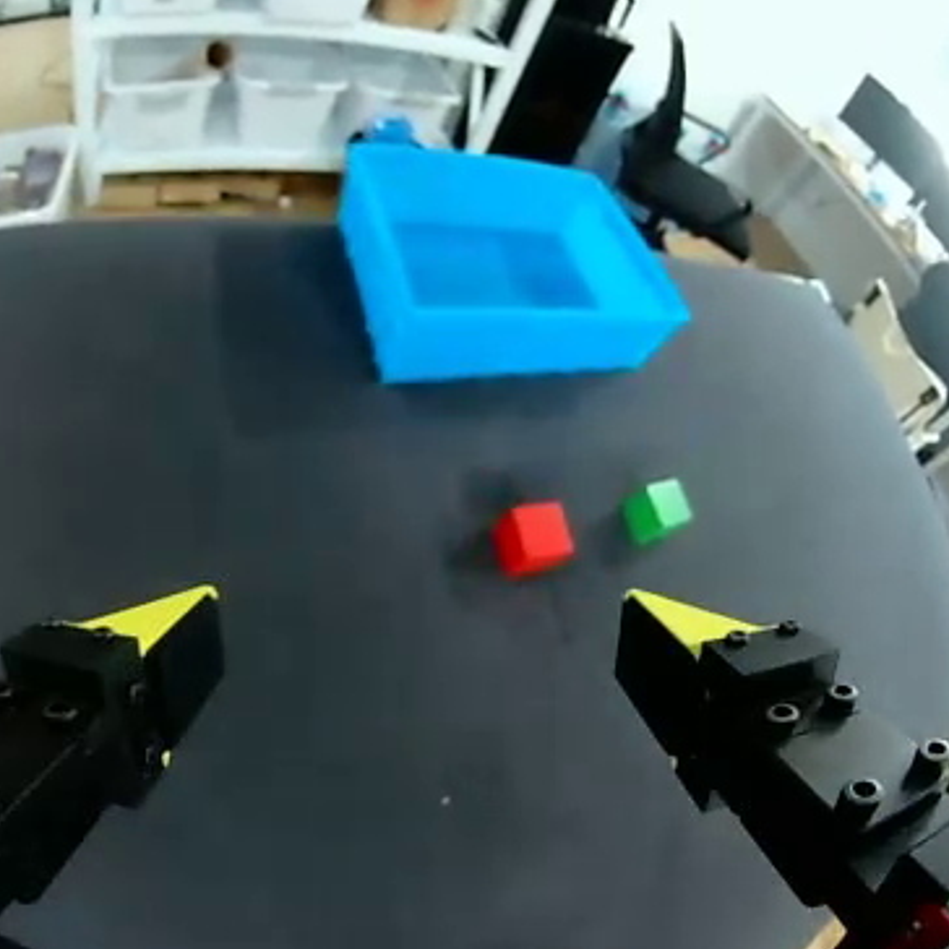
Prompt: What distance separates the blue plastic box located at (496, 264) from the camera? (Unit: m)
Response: 0.441 m.

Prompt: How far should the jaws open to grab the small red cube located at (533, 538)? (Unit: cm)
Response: 4.2 cm.

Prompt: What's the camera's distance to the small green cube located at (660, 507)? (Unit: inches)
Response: 12.6 in.

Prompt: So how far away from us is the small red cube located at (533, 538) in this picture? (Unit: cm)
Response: 28.1 cm.

